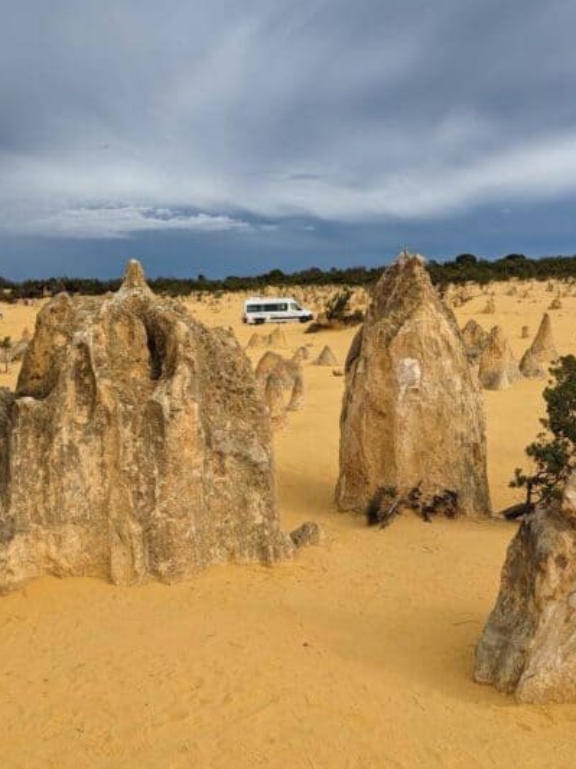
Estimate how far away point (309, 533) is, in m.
8.090
